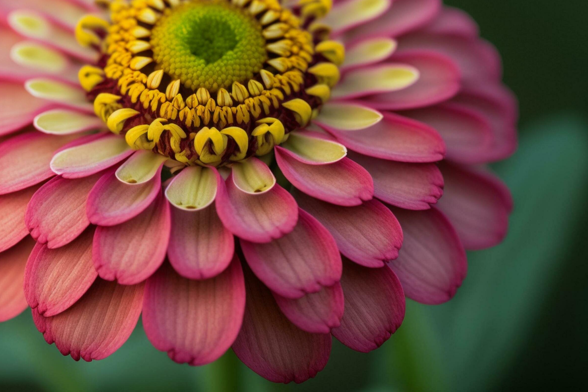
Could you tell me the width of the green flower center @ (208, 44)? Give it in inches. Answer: Roughly 0.5 in.
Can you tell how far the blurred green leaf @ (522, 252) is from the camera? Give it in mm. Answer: Roughly 134 mm.
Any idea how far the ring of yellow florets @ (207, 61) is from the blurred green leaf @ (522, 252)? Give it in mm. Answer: Roughly 59 mm.
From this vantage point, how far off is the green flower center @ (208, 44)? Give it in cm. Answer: Roughly 10.3 cm.
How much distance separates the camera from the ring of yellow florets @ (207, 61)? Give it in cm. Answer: Roughly 10.2 cm.
